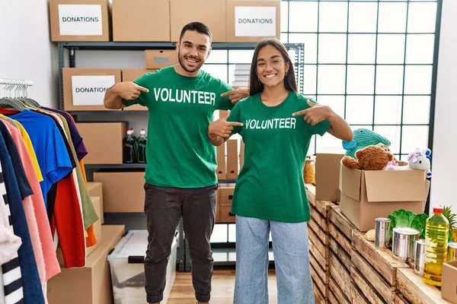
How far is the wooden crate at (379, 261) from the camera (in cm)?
150.8
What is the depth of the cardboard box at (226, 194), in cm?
296.9
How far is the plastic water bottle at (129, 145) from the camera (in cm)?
296.9
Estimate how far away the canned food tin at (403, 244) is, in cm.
142.4
